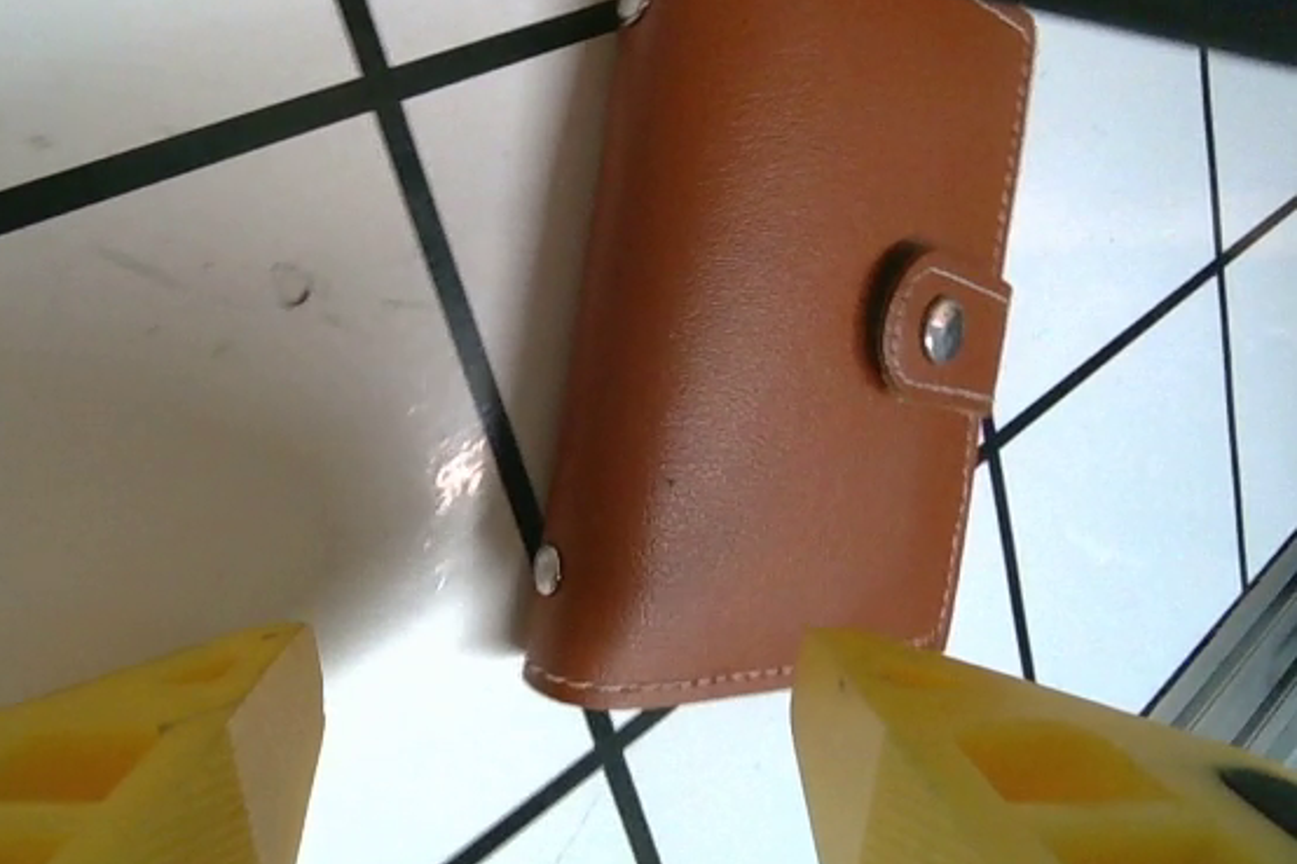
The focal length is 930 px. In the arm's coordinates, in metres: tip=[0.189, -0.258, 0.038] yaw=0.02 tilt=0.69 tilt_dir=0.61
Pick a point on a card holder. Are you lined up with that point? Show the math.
Card holder: pixel (780, 328)
Going straight down, the gripper lands at: (422, 580)
Offset right in the picture ≈ 0.045 m
Offset up in the picture ≈ 0.031 m
Picture right, in the arm's axes = (cos(yaw), sin(yaw)) = (cos(0.02), sin(0.02)) = (1.000, 0.020)
Picture up, in the arm's axes = (-sin(yaw), cos(yaw)) = (-0.020, 1.000)
Move = offset right × picture right + offset up × picture up = 0.045 × (1.000, 0.020) + 0.031 × (-0.020, 1.000) = (0.044, 0.032) m
Goal = tip + move = (0.189, -0.258) + (0.044, 0.032) = (0.233, -0.226) m
Distance to move = √(0.044² + 0.032²) = 0.054 m
Lined up (within 0.02 m)? 0.054 ≥ 0.02, so no
